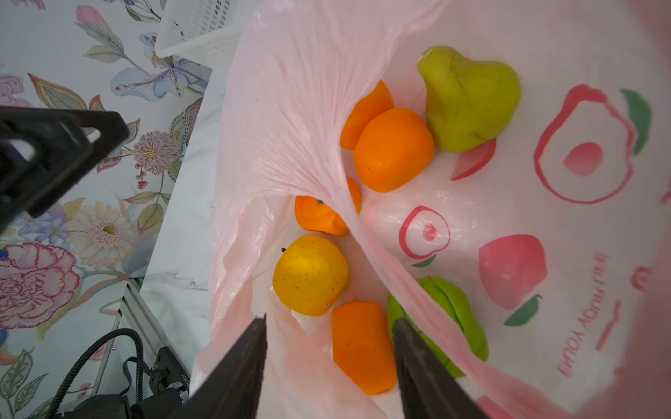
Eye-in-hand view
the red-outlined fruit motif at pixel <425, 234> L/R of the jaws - right
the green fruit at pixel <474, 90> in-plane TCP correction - right 10.9 cm / up 7.8 cm
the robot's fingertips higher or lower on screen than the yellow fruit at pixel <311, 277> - lower
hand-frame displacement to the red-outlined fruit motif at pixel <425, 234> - right 9.4 cm / down 4.3 cm / forward 13.1 cm
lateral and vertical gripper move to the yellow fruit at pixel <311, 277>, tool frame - left 1.7 cm / down 6.9 cm
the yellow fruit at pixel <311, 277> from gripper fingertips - 12.6 cm
